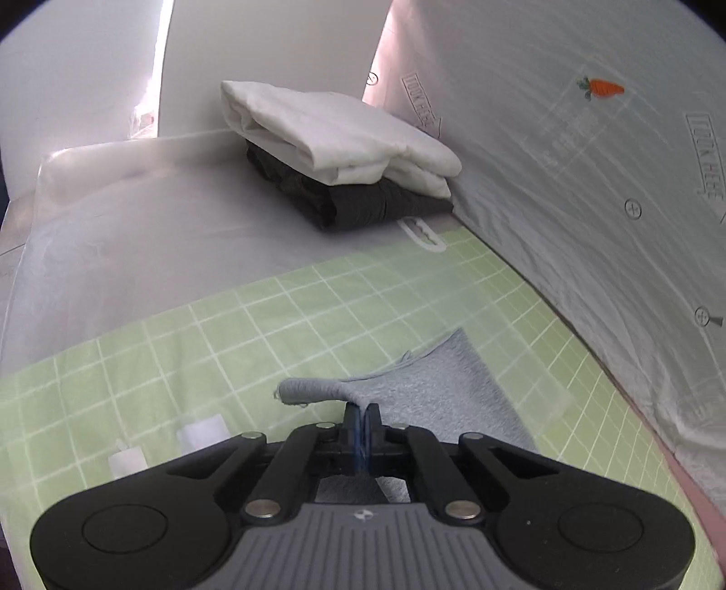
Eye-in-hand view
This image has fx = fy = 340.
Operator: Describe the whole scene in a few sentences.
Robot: A black gripper holds part of a grey cloth above a light green surface marked with a grid of white lines. Behind it, a folded white fabric item rests on a folded dark one. Pale sheeting hangs along the right side, printed with small symbols and a carrot picture.
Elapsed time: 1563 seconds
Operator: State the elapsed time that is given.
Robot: The elapsed time is 1563 seconds.
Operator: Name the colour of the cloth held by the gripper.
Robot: Grey
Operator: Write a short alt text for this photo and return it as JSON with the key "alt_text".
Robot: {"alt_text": "A black gripper pinching a piece of cloth over a gridded surface, with folded fabric stacked behind it"}
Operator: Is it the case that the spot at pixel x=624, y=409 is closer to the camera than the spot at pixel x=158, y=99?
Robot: No.
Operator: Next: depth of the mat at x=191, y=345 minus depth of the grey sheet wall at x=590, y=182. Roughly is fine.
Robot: -126 mm.
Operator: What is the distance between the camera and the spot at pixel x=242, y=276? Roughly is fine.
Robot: 329 mm.
